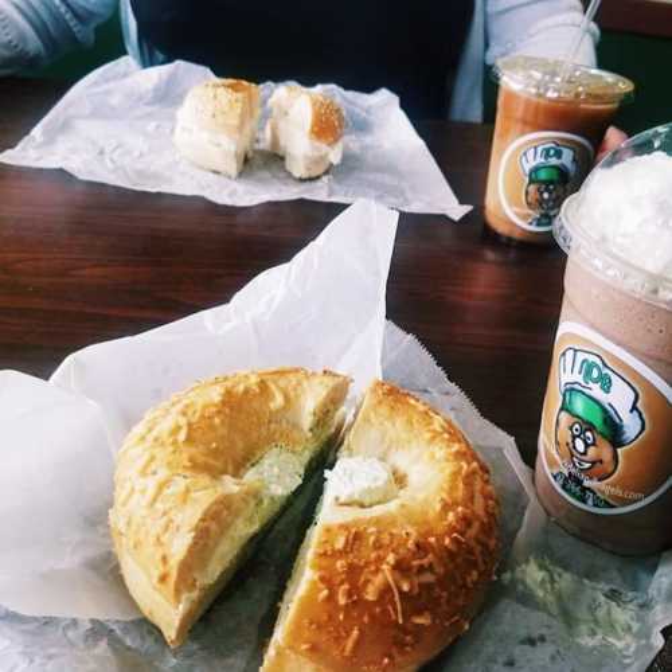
the bagel located at x=214, y=481 major axis length = 0.11 meters
object length the iced coffee cup located at x=544, y=140 = 0.11 meters
farther from camera (the bagel located at x=214, y=481 vs the iced coffee cup located at x=544, y=140) = The iced coffee cup
